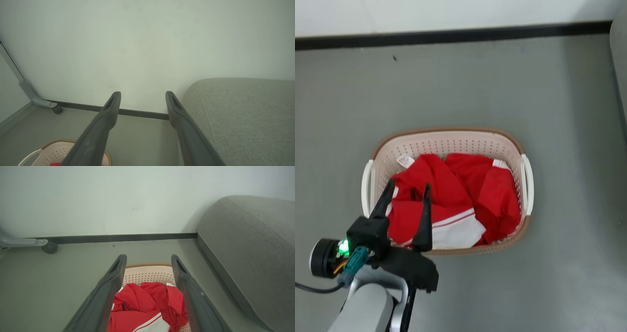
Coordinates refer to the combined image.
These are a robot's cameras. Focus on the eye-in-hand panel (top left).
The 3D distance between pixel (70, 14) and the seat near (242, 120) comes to 66 cm.
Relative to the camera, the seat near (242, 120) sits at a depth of 23 cm.
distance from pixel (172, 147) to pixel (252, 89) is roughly 40 cm
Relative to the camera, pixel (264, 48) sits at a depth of 36 cm.
